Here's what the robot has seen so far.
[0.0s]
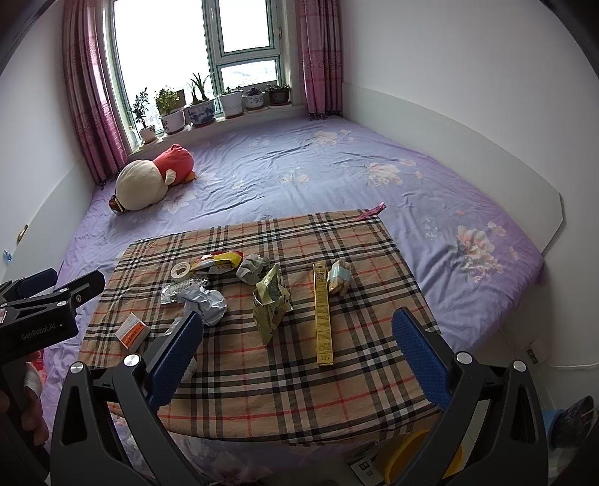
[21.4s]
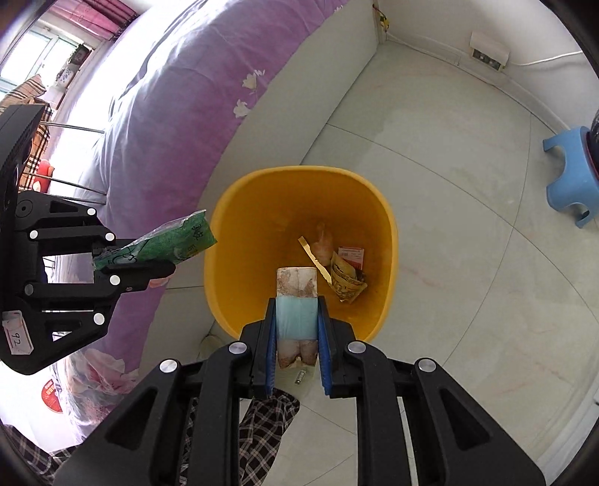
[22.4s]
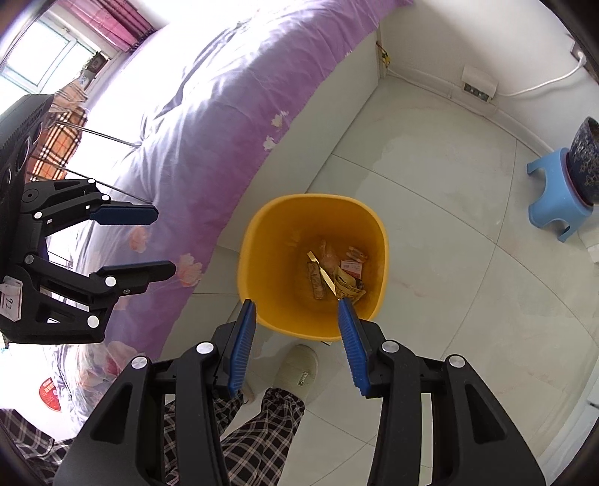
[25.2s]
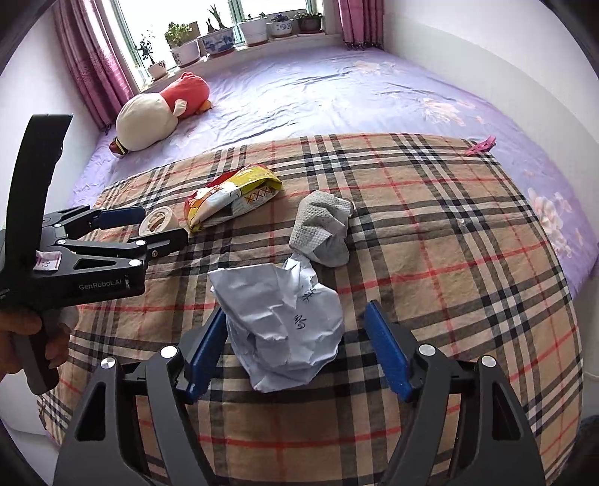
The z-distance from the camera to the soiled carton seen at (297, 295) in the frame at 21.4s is 10 centimeters.
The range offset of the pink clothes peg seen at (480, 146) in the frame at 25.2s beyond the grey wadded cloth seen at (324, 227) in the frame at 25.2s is 7 centimeters.
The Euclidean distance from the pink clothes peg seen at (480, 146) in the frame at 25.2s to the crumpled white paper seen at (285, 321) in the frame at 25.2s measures 31 centimeters.
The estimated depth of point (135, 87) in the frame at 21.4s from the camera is 24 centimeters.
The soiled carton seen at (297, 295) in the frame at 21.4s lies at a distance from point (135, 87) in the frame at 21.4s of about 42 centimeters.
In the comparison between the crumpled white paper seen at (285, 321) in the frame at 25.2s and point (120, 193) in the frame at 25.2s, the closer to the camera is the crumpled white paper seen at (285, 321) in the frame at 25.2s.
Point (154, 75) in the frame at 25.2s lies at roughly 103 centimeters from the camera.
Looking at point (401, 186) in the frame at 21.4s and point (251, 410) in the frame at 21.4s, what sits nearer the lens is point (251, 410) in the frame at 21.4s.
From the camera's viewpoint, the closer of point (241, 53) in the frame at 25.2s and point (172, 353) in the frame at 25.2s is point (172, 353) in the frame at 25.2s.
